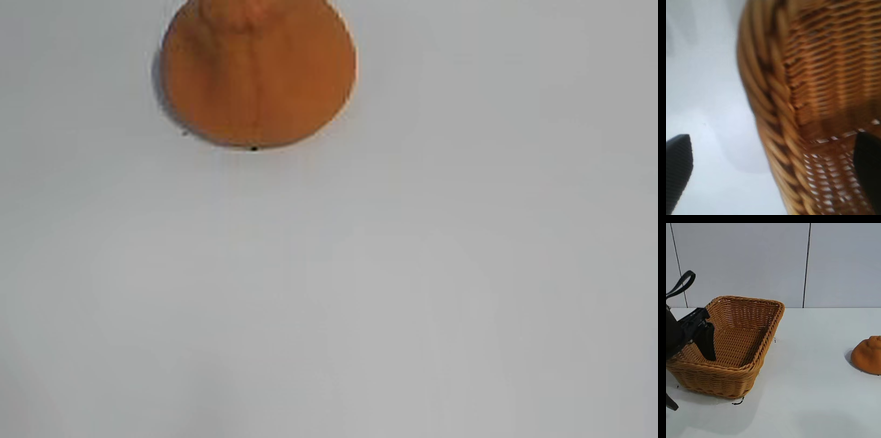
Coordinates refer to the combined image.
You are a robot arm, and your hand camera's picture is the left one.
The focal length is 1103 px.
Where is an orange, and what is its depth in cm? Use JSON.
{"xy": [258, 57], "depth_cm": 49.9}
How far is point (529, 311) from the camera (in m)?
0.45
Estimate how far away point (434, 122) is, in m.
0.52
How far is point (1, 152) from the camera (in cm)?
53.1
